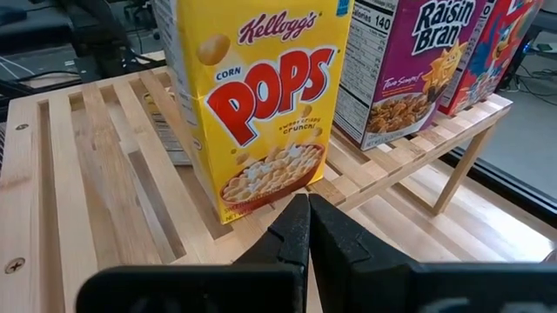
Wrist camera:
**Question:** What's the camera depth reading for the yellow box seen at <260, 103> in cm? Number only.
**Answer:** 12.3

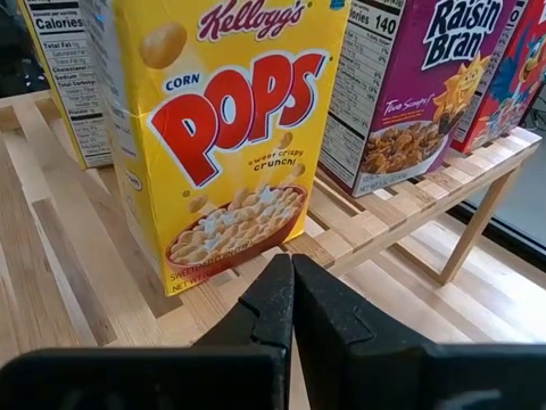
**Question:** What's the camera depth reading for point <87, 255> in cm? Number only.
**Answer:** 16.1

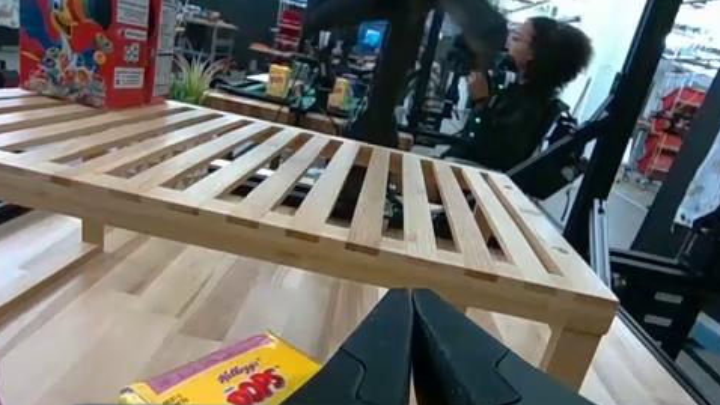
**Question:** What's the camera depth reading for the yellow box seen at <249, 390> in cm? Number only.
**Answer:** 18.3

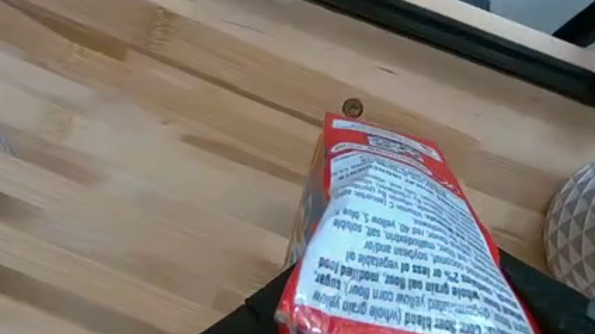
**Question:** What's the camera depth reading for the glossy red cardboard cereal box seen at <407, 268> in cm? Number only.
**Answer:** 7.0

